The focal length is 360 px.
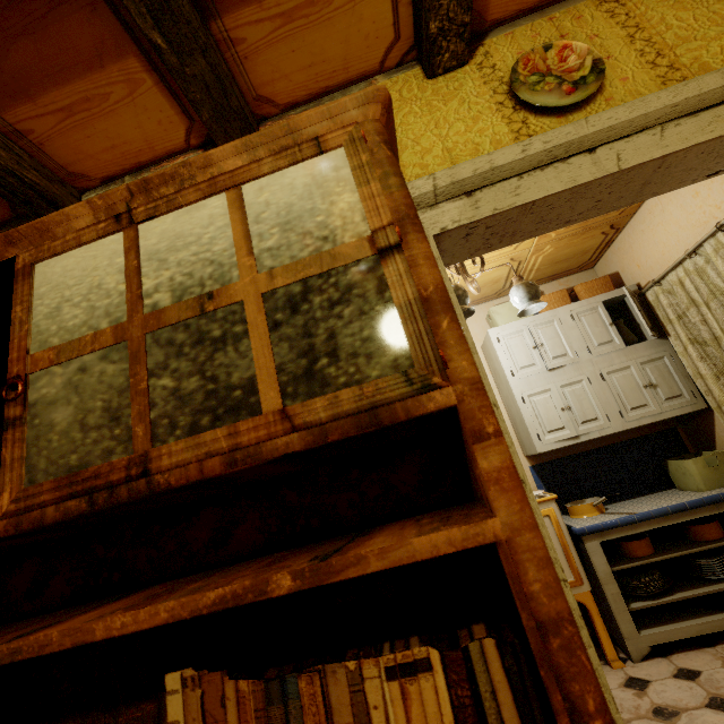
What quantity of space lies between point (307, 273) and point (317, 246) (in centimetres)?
6

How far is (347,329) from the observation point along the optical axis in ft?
2.12

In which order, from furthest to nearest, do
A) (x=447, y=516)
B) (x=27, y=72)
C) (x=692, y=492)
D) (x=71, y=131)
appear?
1. (x=692, y=492)
2. (x=71, y=131)
3. (x=27, y=72)
4. (x=447, y=516)

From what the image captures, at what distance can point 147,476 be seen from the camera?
0.64m

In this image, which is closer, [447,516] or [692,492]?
[447,516]

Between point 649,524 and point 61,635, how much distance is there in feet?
10.5

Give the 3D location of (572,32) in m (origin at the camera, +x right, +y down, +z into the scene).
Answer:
(0.76, -1.20, 1.31)

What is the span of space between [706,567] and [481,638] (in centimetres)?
309

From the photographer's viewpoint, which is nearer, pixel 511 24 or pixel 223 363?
pixel 223 363

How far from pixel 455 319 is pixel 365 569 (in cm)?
42

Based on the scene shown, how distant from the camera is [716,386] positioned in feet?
8.34

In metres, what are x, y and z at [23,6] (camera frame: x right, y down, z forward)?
(-0.96, -1.00, 1.02)

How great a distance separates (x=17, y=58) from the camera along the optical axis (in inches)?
44.1

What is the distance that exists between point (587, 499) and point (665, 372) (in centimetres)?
119

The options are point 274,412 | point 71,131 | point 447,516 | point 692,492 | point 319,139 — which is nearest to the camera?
point 274,412

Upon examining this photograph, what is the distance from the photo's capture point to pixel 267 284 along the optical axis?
0.70 m

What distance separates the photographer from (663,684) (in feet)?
6.75

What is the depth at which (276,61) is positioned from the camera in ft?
4.28

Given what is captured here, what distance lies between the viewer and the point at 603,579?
8.05 ft

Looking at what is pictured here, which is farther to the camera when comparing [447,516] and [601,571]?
[601,571]

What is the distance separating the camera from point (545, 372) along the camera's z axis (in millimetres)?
3051

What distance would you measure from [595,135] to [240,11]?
1.18m

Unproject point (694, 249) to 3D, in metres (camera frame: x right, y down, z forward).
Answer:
(2.15, -0.73, 2.35)
